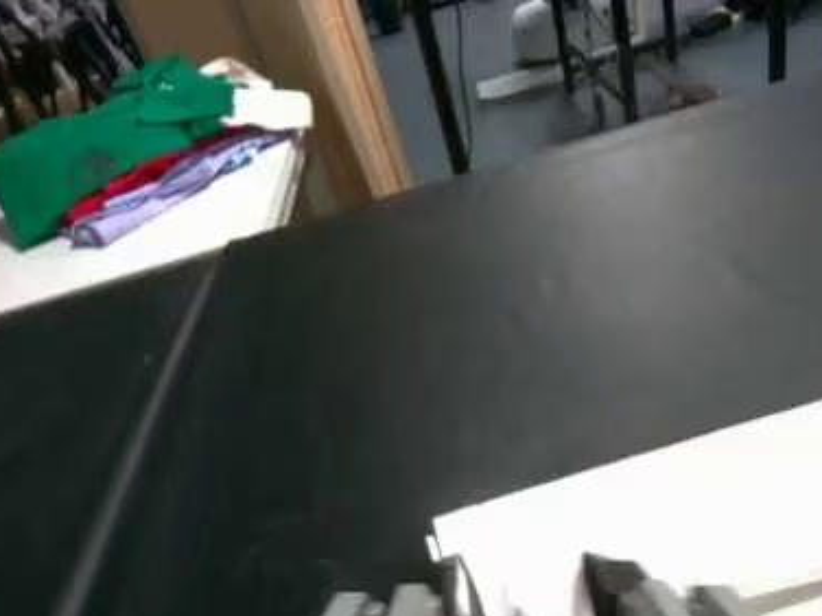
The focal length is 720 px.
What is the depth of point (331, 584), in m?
0.30
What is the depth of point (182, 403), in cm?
44.3
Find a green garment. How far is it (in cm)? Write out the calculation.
Location: (49, 167)
Edge pixels: (0, 203), (223, 81)
Size in pixels = √((223 − 0)² + (203 − 81)²) = 254 px
Real size ≈ 28.2 cm
Distance = focal length × real size ÷ size in pixels = 720 × 28.2 ÷ 254 = 79.9 cm
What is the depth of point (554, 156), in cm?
60.0
